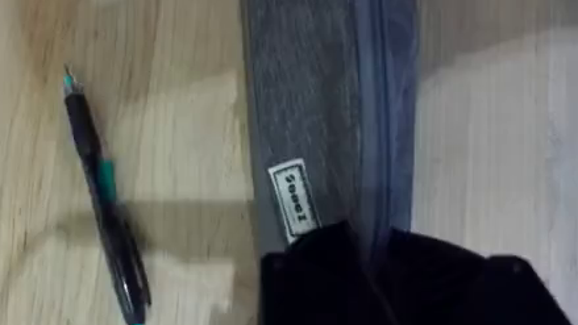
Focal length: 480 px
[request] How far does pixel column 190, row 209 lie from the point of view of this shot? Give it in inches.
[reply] 10.1 inches
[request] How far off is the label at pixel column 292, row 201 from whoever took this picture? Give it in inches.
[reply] 8.3 inches
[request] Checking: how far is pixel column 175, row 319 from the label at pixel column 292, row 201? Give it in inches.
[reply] 3.8 inches
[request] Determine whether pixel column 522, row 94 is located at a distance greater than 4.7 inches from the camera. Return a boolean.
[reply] true
